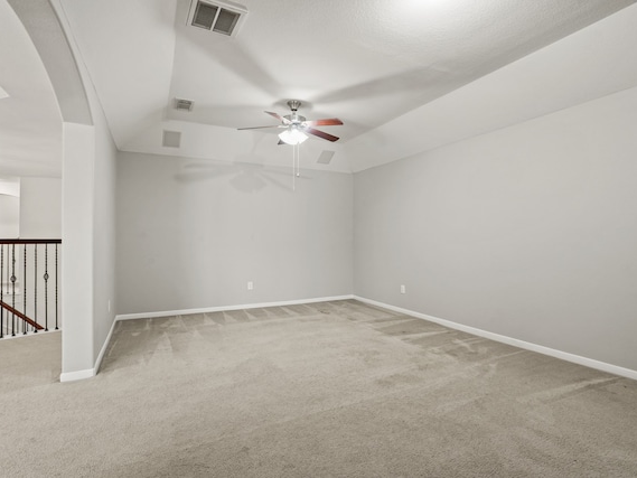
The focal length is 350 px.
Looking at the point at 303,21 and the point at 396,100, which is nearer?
the point at 303,21

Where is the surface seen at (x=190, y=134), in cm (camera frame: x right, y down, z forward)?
(-181, -148, 506)

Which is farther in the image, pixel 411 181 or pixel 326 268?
pixel 326 268

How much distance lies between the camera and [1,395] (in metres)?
2.71

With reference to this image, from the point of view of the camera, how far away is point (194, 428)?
7.32 feet

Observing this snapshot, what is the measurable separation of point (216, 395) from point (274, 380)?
1.62 ft

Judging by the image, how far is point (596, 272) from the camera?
317 centimetres

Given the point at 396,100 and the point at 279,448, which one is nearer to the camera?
the point at 279,448

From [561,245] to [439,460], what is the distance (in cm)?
261

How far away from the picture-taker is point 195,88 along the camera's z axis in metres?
3.70

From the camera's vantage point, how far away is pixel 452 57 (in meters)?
2.99

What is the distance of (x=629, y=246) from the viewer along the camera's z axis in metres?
2.95

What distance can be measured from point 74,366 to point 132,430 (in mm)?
1176

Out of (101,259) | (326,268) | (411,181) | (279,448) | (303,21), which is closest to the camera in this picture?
(279,448)

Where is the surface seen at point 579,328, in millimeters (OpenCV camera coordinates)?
(2504, 859, 3290)

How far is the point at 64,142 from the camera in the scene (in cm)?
297

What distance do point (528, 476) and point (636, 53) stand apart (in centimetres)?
309

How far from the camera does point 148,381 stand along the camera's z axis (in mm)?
2967

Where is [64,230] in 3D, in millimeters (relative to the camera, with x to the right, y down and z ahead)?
(-2118, -75, 2999)

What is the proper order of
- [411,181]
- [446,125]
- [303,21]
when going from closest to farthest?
[303,21] < [446,125] < [411,181]

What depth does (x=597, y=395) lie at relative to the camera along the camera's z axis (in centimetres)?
262

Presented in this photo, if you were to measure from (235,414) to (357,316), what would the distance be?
3.10 m

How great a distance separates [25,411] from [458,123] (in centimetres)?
484
